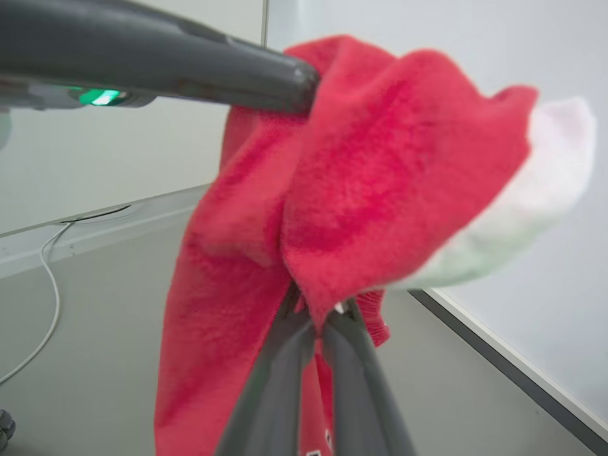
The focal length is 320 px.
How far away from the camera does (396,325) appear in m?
0.740

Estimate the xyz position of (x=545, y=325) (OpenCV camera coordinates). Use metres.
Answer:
(0.464, 0.185, 0.557)

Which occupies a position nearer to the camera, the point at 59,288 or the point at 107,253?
the point at 59,288

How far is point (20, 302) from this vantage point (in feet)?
2.024

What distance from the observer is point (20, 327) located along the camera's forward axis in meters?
0.567

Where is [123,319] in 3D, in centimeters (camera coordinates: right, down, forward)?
(-34.3, 17.4, 60.4)

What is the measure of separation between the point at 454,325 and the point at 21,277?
38.30 inches

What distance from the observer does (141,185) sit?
2.554 ft

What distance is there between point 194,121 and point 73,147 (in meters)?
0.257

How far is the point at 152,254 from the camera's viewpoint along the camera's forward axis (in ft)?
2.517

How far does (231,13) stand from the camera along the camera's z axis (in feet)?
2.357

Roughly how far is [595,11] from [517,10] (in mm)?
118

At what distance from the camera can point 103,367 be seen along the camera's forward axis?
20.67 inches

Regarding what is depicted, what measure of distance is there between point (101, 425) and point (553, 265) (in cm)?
78.2

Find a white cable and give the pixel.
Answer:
(58, 301)

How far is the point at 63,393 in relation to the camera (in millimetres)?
479

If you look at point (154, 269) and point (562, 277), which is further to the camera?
point (154, 269)

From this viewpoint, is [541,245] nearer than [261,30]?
Yes
